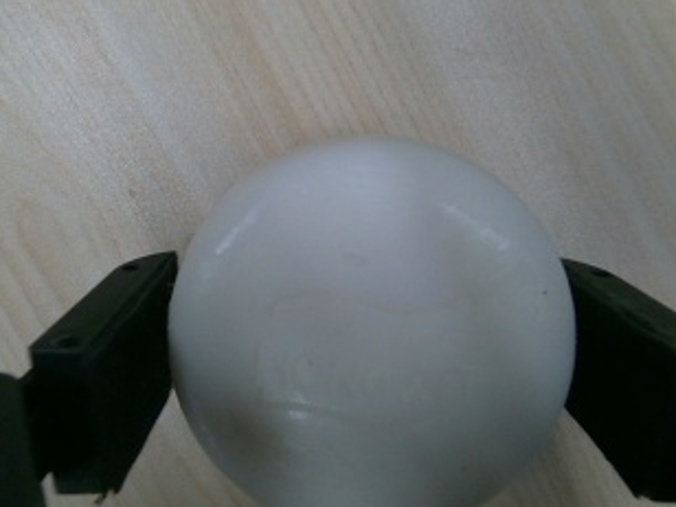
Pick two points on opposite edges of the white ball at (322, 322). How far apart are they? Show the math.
True span ≈ 6.0 cm
Opposite edges: (172, 322), (571, 322)
Apparent span = 571 − 172 = 399 px
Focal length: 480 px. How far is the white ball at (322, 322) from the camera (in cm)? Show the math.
Distance = focal length × true span ÷ apparent span = 480 × 6.0 ÷ 399 = 7.2 cm
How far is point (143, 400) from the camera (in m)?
0.076
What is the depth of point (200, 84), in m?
0.102
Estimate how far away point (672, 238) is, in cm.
10.3
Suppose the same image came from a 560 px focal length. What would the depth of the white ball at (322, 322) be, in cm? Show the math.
Distance = focal length × true span ÷ apparent span = 560 × 6.0 ÷ 399 = 8.4 cm
